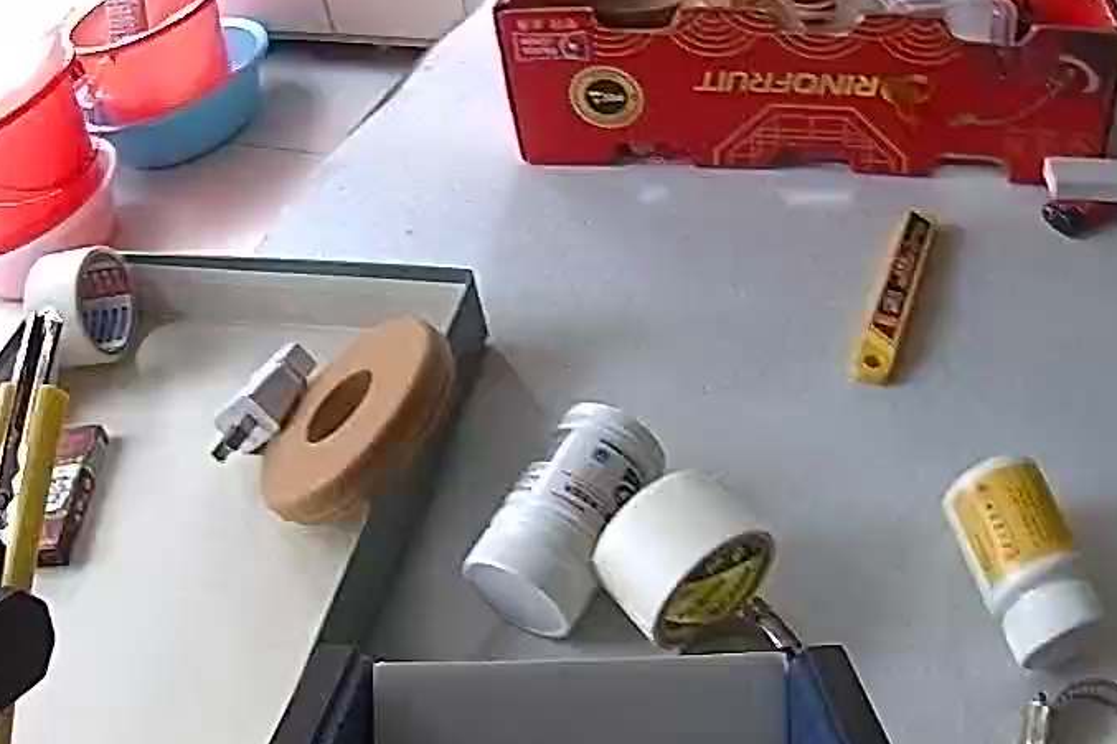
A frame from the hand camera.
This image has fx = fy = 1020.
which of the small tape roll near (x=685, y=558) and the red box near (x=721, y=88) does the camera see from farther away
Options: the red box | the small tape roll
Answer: the red box
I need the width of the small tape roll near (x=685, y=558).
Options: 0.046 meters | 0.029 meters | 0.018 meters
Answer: 0.046 meters
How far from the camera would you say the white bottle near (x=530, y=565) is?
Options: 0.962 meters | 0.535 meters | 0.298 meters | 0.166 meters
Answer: 0.298 meters
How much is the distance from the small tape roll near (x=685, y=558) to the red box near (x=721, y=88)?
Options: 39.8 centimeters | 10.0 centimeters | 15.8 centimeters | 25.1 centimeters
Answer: 25.1 centimeters
